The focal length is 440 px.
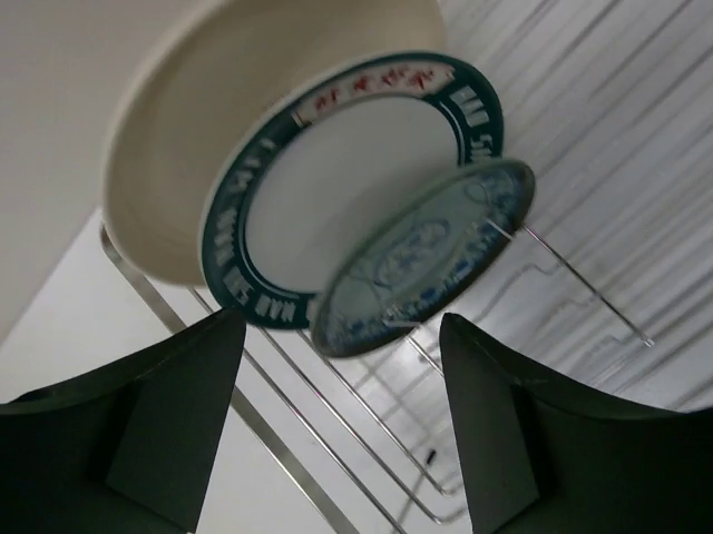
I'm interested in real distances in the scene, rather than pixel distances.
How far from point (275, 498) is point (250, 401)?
9.1cm

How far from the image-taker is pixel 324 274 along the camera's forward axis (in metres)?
0.248

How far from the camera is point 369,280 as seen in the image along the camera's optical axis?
231 millimetres

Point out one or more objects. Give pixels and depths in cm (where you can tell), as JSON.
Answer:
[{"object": "cream plate", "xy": [212, 122], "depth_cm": 20.6}, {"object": "small blue-patterned plate", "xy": [429, 261]}]

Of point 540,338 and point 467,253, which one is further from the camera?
point 540,338

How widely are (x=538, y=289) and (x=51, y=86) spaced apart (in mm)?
357

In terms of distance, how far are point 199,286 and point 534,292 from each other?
216mm

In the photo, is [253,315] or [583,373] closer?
[253,315]

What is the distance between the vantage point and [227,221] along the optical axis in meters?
0.193

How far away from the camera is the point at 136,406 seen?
81mm

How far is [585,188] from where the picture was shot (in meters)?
0.283

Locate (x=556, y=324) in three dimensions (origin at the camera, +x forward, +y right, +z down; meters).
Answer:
(0.296, 0.136, 0.036)

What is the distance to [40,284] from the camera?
17.41 inches

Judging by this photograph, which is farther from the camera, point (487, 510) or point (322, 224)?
point (322, 224)

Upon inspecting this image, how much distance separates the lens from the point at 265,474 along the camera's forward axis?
1.268ft

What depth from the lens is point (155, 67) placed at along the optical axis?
0.169m

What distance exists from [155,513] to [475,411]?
2.90 inches

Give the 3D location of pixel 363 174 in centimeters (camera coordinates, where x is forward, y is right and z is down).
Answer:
(20.9, 0.3, -4.6)
